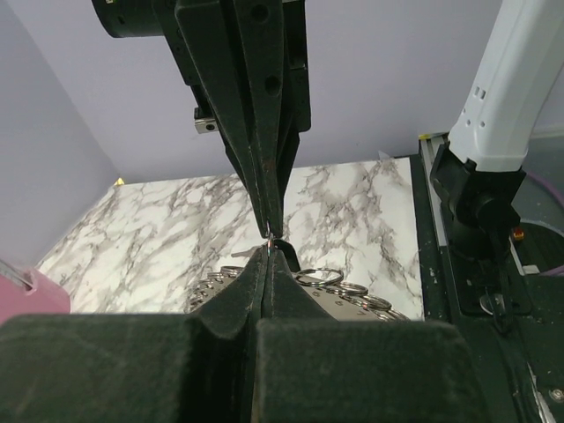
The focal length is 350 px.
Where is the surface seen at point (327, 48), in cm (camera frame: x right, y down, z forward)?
(7.6, -29.7, 60.8)

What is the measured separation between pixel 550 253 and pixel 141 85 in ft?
2.53

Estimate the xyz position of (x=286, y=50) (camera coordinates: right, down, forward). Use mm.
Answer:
(1, -85, 176)

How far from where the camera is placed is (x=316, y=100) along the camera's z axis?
0.67 metres

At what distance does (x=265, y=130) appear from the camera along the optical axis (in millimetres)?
181

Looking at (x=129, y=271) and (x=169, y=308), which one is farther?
(x=129, y=271)

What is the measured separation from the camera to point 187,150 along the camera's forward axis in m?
0.82

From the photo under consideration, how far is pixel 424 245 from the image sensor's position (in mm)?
482

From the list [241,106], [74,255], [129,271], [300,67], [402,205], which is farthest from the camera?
[74,255]

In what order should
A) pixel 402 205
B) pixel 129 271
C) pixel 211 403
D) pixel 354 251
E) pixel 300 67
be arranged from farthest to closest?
pixel 129 271
pixel 402 205
pixel 354 251
pixel 300 67
pixel 211 403

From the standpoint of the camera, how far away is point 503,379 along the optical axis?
0.33 meters

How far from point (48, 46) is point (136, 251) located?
0.47 metres

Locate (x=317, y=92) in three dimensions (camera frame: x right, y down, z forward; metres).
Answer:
(0.064, -0.238, 0.663)

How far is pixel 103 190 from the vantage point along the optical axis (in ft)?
2.83

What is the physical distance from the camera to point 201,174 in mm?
857

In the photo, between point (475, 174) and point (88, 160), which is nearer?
point (475, 174)

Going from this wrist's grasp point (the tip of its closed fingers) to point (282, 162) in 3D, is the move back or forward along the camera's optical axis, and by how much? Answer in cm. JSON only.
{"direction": "forward", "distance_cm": 6.9}

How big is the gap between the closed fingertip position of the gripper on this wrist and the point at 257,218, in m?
0.05

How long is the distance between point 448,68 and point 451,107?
76 millimetres

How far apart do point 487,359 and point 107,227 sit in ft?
2.30

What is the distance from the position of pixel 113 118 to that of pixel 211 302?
0.84 meters

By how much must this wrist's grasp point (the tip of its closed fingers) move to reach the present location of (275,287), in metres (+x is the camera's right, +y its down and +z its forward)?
(0.004, 0.002, -0.049)

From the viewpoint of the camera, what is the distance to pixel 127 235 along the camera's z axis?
26.79 inches

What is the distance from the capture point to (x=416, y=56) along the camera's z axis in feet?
1.94

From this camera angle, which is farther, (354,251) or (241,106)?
(354,251)

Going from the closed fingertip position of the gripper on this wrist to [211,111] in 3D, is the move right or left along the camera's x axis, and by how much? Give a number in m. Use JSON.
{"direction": "left", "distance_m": 0.041}

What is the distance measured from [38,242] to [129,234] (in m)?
0.20
